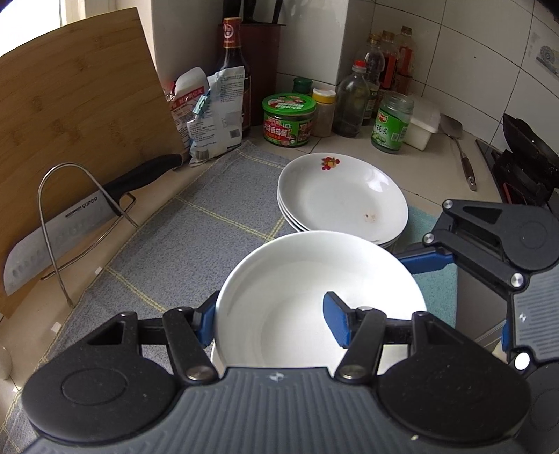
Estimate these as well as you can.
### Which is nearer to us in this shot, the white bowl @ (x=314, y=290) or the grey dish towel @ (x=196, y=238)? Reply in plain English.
Between the grey dish towel @ (x=196, y=238) and the white bowl @ (x=314, y=290), the nearer to the camera turns out to be the white bowl.

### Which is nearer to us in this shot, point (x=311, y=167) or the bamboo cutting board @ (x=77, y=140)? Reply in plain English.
Between the bamboo cutting board @ (x=77, y=140) and point (x=311, y=167), the nearer to the camera turns out to be the bamboo cutting board @ (x=77, y=140).

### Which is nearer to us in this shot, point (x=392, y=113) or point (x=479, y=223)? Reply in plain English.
Between point (x=479, y=223) and point (x=392, y=113), the nearer to the camera turns out to be point (x=479, y=223).

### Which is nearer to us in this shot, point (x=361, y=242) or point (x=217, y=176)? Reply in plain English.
Between point (x=217, y=176) and point (x=361, y=242), the nearer to the camera turns out to be point (x=361, y=242).

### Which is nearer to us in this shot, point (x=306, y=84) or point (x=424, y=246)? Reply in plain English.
Between point (x=424, y=246) and point (x=306, y=84), the nearer to the camera turns out to be point (x=424, y=246).

